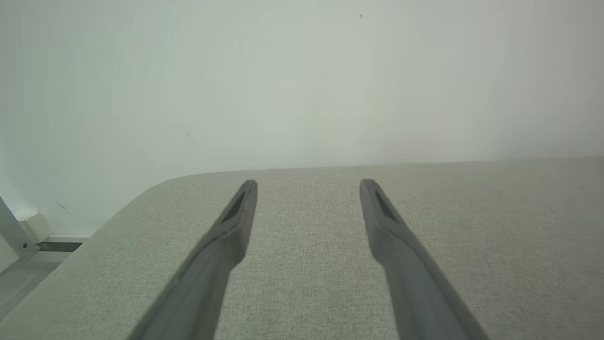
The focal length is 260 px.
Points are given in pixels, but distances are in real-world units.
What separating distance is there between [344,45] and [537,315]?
51.1 cm

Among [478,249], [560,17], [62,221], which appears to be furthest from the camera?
[62,221]

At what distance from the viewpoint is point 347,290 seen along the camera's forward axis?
8.63 inches

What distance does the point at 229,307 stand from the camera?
0.218 meters

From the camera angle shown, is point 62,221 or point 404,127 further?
point 62,221

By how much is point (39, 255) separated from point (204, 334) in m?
1.001

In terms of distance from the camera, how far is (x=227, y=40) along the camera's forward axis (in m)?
0.539

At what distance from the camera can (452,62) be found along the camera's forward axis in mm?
525

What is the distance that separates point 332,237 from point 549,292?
19.4 cm

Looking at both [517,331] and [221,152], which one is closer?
[517,331]

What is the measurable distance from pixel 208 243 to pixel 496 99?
0.679 meters

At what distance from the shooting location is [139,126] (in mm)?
629

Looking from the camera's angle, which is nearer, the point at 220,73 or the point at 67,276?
the point at 67,276

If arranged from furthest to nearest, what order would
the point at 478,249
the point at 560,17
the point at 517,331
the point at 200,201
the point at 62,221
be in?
the point at 62,221 > the point at 560,17 > the point at 200,201 > the point at 478,249 > the point at 517,331

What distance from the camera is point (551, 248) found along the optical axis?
0.236 m

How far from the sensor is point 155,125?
0.625 m

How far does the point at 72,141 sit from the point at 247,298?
0.722m

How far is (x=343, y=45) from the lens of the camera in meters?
0.527

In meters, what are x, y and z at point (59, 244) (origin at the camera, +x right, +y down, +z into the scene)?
(-0.731, 0.223, 0.743)

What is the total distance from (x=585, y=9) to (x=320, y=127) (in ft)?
1.885

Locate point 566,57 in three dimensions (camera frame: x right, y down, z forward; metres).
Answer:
(0.551, -0.235, 0.504)

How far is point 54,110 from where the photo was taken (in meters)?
0.624

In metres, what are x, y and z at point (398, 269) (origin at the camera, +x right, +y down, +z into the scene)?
(0.029, 0.029, 0.073)
